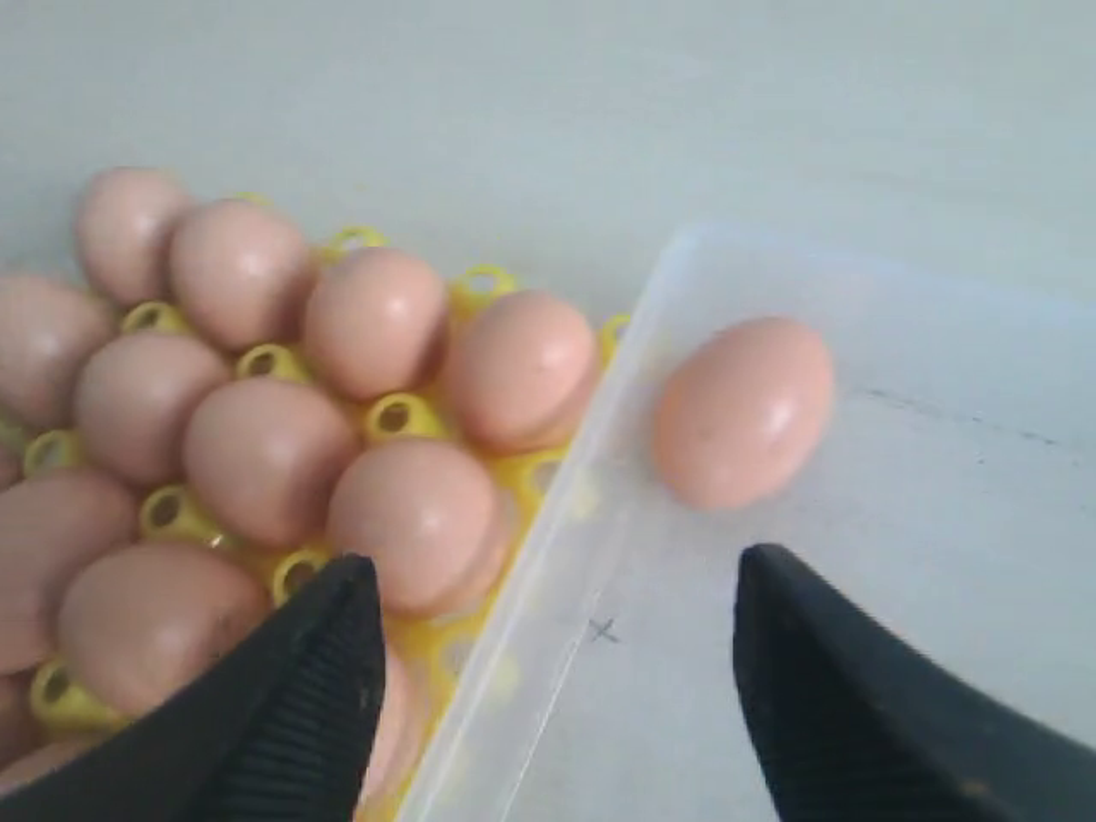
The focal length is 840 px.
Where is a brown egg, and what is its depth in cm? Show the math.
Pixel: (744, 410)
Endpoints: (669, 488), (819, 337)
Size in the image = √((819 − 669)² + (488 − 337)²) = 213 px
True size ≈ 5.8 cm
Distance = focal length × true size / size in the image = 840 × 5.8 / 213 = 22.9 cm
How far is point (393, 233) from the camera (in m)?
0.329
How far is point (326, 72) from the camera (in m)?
0.378
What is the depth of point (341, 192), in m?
0.343
